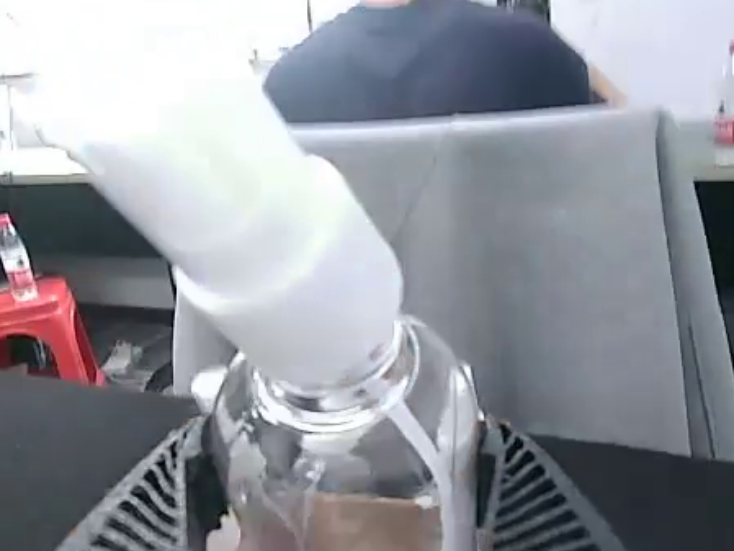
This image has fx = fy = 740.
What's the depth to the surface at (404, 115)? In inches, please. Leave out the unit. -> 30.7
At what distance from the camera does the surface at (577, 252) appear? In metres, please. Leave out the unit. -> 0.706
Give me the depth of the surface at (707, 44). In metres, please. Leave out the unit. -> 1.805
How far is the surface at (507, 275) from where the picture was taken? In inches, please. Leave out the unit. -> 28.8
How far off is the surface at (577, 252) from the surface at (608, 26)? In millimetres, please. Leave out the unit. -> 1391
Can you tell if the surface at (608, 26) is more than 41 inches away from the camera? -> Yes
